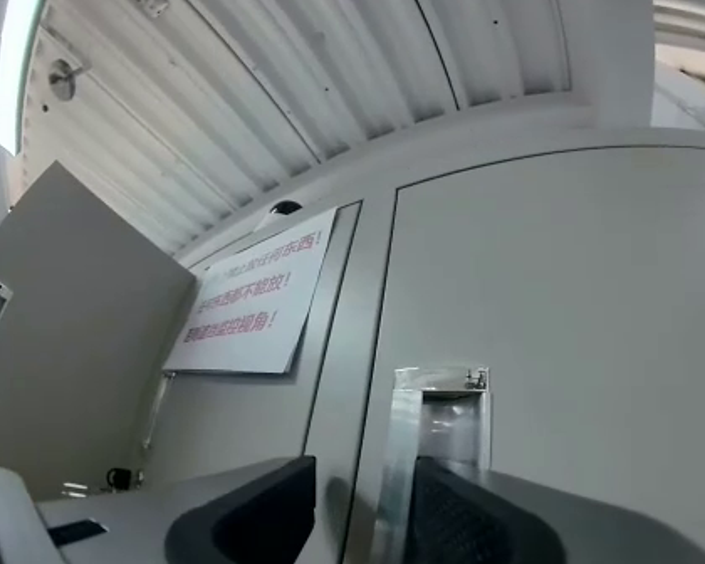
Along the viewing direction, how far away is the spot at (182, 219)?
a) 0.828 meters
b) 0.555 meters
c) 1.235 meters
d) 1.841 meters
d)
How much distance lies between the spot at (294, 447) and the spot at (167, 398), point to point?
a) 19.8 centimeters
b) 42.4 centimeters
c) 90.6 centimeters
a)
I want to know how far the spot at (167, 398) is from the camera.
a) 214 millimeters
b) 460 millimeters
a)
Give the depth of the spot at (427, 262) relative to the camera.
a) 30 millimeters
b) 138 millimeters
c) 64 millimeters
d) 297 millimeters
b)
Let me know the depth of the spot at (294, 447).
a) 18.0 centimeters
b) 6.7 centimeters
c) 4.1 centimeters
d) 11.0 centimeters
d)
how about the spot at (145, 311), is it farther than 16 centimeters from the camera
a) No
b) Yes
b)
